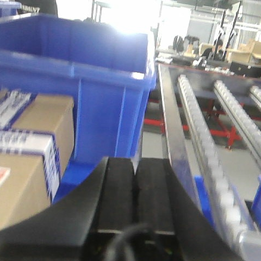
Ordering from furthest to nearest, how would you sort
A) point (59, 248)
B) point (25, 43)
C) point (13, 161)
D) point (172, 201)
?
1. point (25, 43)
2. point (13, 161)
3. point (172, 201)
4. point (59, 248)

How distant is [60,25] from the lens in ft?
2.579

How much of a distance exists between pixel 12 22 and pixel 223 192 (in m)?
0.576

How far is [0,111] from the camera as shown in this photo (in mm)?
357

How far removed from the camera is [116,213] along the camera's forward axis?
0.274 feet

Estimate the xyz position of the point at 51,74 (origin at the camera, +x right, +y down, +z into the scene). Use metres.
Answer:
(-0.112, -0.080, 0.375)

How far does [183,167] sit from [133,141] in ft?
0.315

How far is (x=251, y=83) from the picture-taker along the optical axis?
101.0 cm

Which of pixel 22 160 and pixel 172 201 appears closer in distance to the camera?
pixel 172 201

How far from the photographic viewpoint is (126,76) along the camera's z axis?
37.2 centimetres

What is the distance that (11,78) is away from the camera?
1.278 ft

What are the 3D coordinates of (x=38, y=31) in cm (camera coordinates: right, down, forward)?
(-26.3, -28.2, 75.6)

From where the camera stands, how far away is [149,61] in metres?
0.471

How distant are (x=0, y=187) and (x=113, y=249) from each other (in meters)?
0.220

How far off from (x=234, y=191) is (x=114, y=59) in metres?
0.532

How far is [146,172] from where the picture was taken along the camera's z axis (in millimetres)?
107

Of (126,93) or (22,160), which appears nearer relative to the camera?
(22,160)

